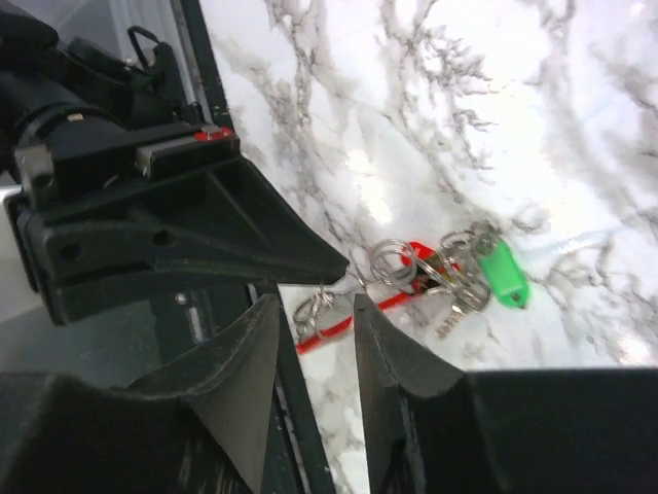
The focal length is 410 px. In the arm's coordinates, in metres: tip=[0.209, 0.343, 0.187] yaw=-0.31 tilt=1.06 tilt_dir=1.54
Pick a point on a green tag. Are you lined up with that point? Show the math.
Green tag: pixel (506, 278)
Where the gripper would land if lowered straight down: (427, 300)
Error right in the image: about 0.056 m
Error up in the image: about 0.014 m
Image right, in the arm's axes = (cos(yaw), sin(yaw)) = (cos(-0.31), sin(-0.31)) = (0.952, -0.305)
Image up, in the arm's axes = (-sin(yaw), cos(yaw)) = (0.305, 0.952)
Move = error right * image right + error up * image up = 0.056 * (0.952, -0.305) + 0.014 * (0.305, 0.952) = (0.058, -0.004) m
New position = tip + move = (0.209, 0.343) + (0.058, -0.004) = (0.267, 0.339) m
Distance to move = sqrt(0.058^2 + (-0.004)^2) = 0.058 m
Lined up (within 0.02 m)? 0.058 >= 0.02, so no
